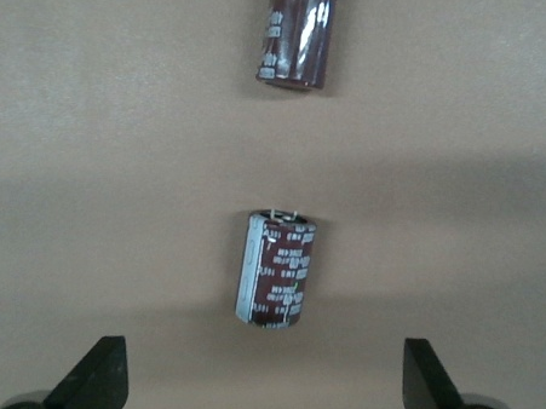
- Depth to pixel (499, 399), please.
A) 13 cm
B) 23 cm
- B)
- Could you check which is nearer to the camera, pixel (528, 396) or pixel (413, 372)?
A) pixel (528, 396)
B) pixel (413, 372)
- B)
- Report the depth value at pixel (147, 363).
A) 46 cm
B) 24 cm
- B)
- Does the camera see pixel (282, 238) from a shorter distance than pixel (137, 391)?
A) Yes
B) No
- A)
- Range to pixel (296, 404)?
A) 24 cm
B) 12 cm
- A)
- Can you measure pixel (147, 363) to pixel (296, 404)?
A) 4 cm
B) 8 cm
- B)
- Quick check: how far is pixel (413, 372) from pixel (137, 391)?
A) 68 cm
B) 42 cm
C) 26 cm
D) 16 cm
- D)
